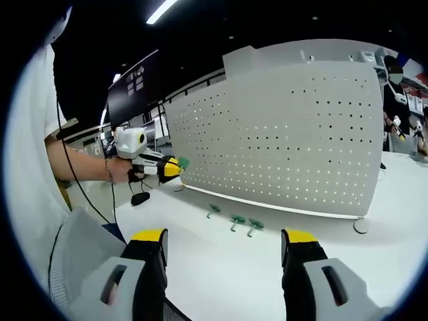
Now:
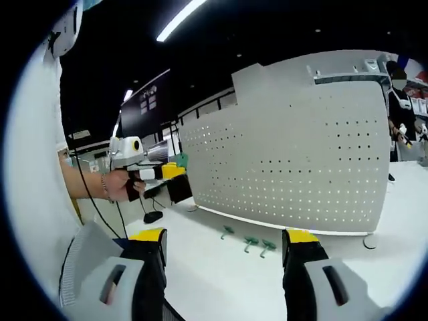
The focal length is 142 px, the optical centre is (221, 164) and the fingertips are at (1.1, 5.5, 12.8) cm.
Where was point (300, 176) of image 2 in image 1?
[288, 153]
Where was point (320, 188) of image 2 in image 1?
[309, 167]
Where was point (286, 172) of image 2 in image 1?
[274, 149]
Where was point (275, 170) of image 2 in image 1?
[263, 146]
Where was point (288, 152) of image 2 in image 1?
[277, 129]
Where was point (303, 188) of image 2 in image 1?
[291, 166]
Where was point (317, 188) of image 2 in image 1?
[306, 167]
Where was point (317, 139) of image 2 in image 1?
[307, 117]
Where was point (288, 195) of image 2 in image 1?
[276, 173]
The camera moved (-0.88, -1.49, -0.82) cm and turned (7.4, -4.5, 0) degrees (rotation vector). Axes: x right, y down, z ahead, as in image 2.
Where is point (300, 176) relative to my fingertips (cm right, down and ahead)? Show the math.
Same point in image 1: (288, 153)
Lens distortion: too large to triangulate
Depth by eye: about 30.7 cm
Right of the camera: about 19.2 cm
Down from the camera: about 2.9 cm
From the fingertips = (right, down, depth) - fingertips = (19.2, 2.9, 30.7) - (1.1, 5.5, 12.8) = (18.1, -2.6, 17.9) cm
Between the fingers? no
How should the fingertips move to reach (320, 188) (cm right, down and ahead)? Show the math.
Same point in image 1: (309, 167)
Lens distortion: too large to triangulate
Depth by eye: about 27.5 cm
Right of the camera: about 23.5 cm
Down from the camera: about 5.8 cm
From the fingertips = (right, down, depth) - fingertips = (23.5, 5.8, 27.5) - (1.1, 5.5, 12.8) = (22.4, 0.3, 14.7) cm
Between the fingers? no
